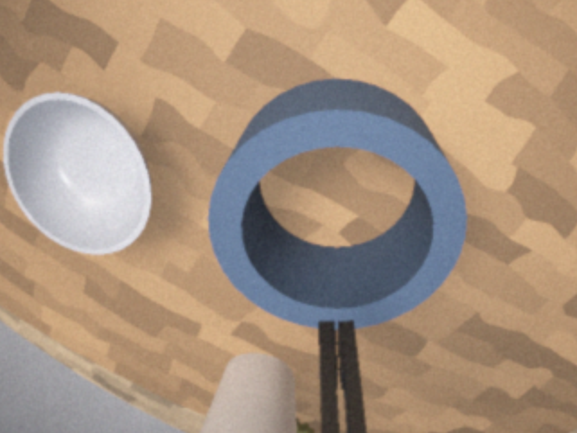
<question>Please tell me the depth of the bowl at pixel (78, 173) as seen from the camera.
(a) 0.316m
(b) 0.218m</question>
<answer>(b) 0.218m</answer>
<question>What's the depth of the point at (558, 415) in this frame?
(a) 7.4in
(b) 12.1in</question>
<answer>(b) 12.1in</answer>
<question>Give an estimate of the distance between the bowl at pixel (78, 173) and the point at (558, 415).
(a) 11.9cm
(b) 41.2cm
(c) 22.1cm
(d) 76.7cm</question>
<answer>(b) 41.2cm</answer>
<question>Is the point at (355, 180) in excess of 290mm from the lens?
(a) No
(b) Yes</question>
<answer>(a) No</answer>
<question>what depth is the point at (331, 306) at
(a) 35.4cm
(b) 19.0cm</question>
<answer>(b) 19.0cm</answer>
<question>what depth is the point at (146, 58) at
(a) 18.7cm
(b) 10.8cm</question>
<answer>(a) 18.7cm</answer>
